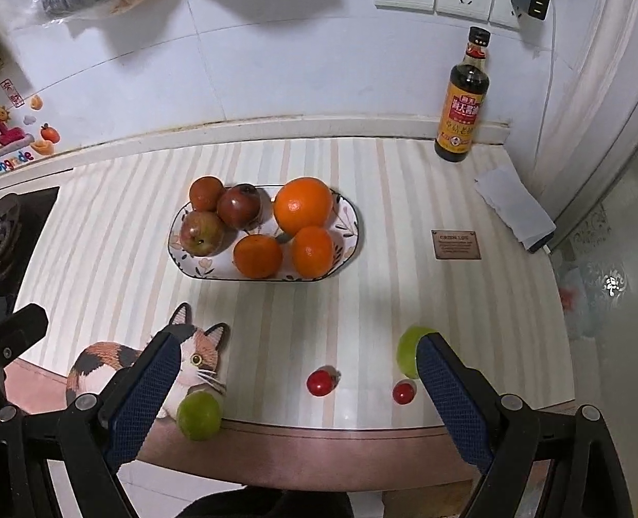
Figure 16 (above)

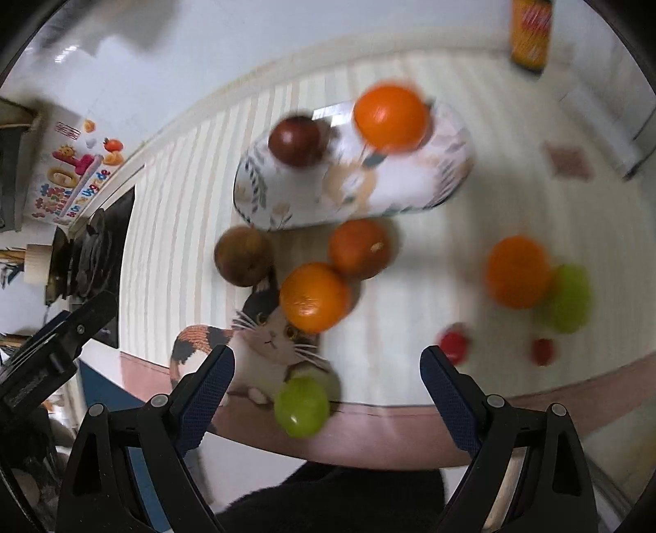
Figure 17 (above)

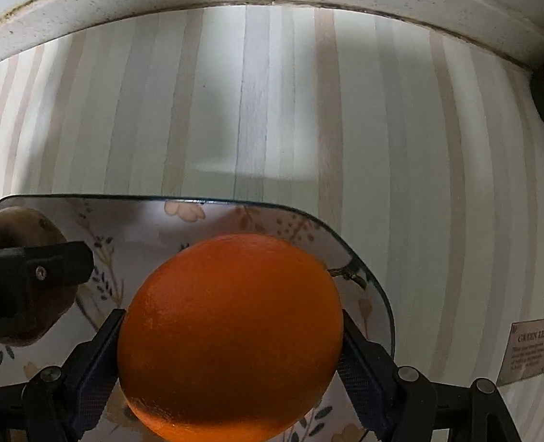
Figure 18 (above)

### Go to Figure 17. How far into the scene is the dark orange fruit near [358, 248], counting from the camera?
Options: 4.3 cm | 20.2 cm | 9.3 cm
20.2 cm

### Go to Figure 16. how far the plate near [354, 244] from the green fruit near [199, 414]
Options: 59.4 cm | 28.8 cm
28.8 cm

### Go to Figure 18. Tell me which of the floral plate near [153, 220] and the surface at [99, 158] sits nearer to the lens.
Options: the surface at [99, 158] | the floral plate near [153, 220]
the floral plate near [153, 220]

